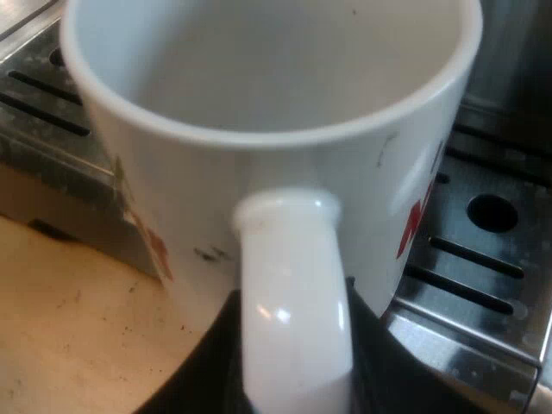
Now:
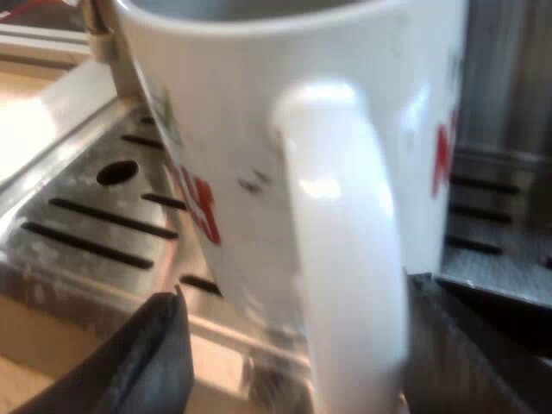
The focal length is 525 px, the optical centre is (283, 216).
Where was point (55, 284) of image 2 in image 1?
[11, 140]
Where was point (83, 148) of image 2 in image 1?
[41, 33]
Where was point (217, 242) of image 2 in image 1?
moved
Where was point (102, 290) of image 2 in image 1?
[48, 149]
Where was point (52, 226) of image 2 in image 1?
[11, 97]
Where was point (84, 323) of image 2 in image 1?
[33, 171]
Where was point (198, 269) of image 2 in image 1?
hidden
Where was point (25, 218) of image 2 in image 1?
out of view
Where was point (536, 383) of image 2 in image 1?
on the gripper
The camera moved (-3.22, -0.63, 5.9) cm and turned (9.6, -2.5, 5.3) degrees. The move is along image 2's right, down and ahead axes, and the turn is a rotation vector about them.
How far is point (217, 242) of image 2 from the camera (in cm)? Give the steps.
In image 1: it moved, so can't triangulate
Estimated depth ≈ 14.4 cm
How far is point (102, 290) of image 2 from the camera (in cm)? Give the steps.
In image 1: (48, 149)
Lens distortion: small
Without the rotation = (48, 149) rotated by (-9.6, 2.5, -5.3) degrees = (75, 258)
Parallax in y = 258 - 290 = -32 px
Pixels from centre = 258 - 216 = 42 px
Depth = (focal length * move down - pixels from centre * move ahead) / parallax = (525 * (-0.63) - 42 * 5.9) / (-32) = (-330.75 - 247.8) / (-32) = -578.55 / (-32) = 18.1 cm
